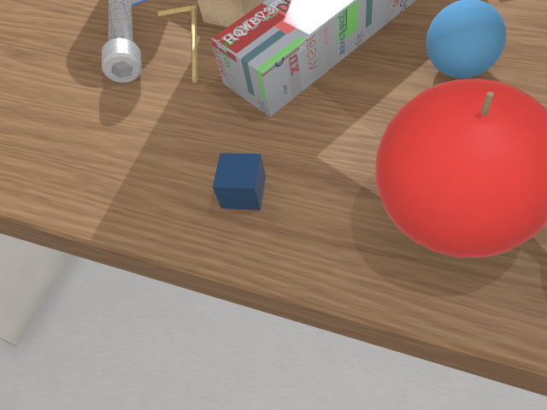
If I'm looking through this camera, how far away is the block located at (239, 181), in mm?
about 258 mm
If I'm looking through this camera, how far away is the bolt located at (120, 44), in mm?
about 324 mm
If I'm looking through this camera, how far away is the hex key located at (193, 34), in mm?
about 353 mm
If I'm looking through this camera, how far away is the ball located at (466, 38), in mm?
about 273 mm
